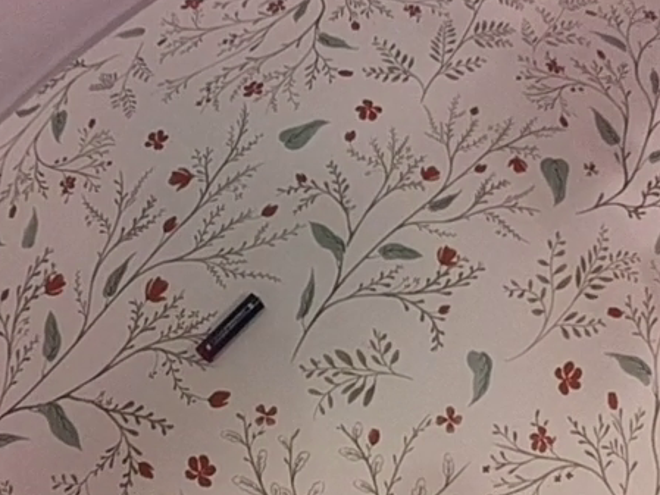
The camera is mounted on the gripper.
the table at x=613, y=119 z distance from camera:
300 millimetres.
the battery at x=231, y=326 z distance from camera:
257 millimetres.
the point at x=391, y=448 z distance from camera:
232 millimetres.
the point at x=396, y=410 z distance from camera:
240 millimetres.
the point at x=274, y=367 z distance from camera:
253 millimetres.
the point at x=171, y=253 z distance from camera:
285 millimetres.
